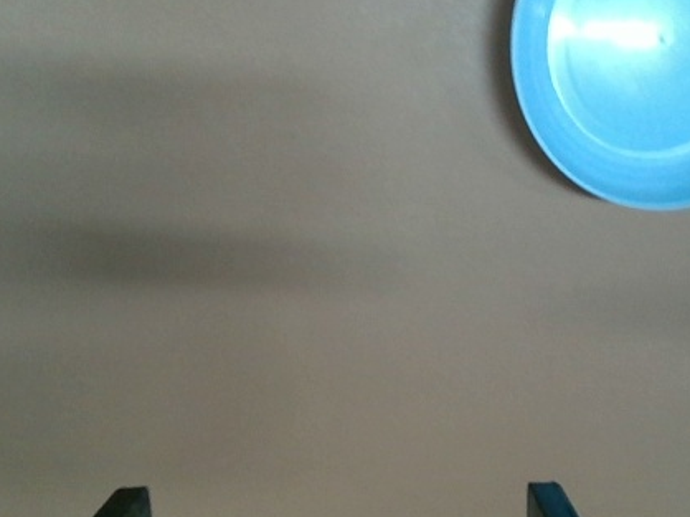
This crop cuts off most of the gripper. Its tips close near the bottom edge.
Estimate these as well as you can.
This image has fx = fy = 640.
What advance is still needed to bring the fingertips level with the blue plate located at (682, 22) (centimetres)? Leave out the unit. 22.9
Relative to where the hand is now, is the blue plate left or right? right
